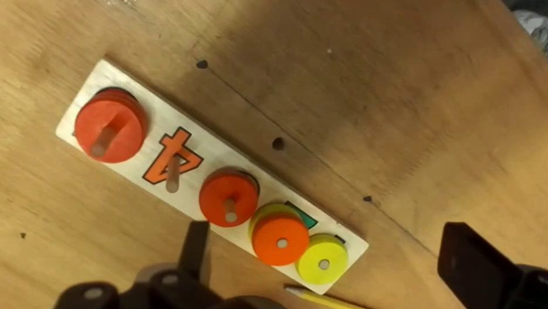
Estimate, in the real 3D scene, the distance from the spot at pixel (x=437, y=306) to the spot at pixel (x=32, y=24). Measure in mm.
I get 351 millimeters.
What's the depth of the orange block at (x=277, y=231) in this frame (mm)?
That's 267 millimeters.
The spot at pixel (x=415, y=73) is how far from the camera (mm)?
Roughly 281 millimeters.
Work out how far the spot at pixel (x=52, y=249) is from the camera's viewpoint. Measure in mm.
About 278 millimeters.
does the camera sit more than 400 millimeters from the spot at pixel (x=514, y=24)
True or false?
False.
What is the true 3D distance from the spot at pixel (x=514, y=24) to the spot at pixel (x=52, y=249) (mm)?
Close to 330 millimeters.
